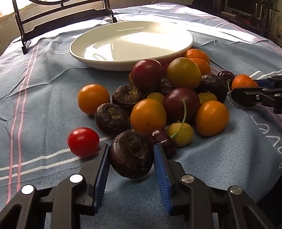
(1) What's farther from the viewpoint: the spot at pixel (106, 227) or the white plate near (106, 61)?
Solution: the white plate near (106, 61)
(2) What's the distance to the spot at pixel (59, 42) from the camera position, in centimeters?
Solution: 41.9cm
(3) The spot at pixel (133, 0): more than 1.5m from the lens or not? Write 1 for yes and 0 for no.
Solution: 0
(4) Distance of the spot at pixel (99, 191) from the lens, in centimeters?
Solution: 7.7cm
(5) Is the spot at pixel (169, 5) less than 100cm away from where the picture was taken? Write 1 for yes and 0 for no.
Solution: 1
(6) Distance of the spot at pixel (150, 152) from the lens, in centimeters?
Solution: 11.8cm
